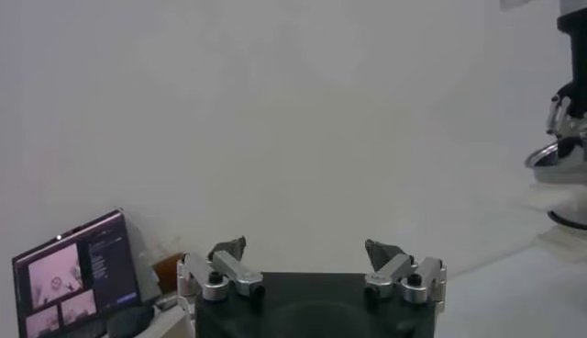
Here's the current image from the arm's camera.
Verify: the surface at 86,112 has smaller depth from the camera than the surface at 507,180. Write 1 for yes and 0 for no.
0

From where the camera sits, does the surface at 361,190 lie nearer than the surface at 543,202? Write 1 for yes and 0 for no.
0

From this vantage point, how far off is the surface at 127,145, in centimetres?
77.9 cm

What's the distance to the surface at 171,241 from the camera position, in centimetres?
74.3 cm

